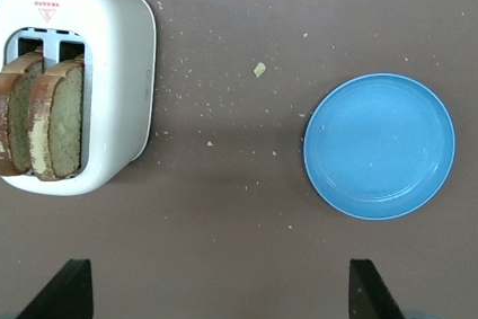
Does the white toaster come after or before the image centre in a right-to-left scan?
After.
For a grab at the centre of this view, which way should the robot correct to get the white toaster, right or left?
Left.
